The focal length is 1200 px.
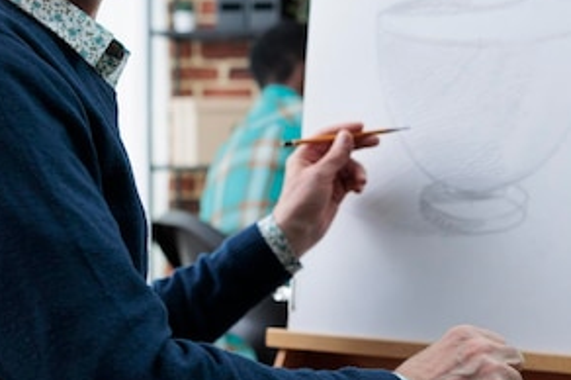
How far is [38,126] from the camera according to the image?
3.30 ft

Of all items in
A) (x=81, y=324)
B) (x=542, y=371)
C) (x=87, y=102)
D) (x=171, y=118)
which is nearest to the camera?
(x=81, y=324)

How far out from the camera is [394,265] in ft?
5.56

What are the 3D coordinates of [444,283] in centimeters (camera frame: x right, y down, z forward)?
(22, 13, 165)

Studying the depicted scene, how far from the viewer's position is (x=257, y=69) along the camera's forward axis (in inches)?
121

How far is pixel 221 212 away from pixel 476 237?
1406 millimetres

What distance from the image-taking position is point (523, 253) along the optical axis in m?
1.62

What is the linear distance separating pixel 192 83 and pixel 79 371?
343cm

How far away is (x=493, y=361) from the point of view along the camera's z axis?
49.8 inches

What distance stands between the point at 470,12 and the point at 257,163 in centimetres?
128

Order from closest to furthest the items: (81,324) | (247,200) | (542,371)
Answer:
(81,324)
(542,371)
(247,200)

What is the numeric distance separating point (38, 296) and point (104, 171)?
0.74ft

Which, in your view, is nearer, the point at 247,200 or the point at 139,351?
the point at 139,351

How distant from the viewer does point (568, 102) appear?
63.5 inches

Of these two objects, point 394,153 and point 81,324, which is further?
point 394,153

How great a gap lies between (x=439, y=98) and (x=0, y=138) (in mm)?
846

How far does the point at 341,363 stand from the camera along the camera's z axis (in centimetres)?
176

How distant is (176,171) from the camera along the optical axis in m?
4.23

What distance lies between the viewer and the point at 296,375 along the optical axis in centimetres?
112

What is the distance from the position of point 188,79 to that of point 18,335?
344 centimetres

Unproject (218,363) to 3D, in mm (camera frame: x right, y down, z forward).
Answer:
(-59, 152, 1076)

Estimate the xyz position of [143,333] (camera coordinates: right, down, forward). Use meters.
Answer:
(-0.12, 0.12, 1.01)

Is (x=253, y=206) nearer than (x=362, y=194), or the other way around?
(x=362, y=194)
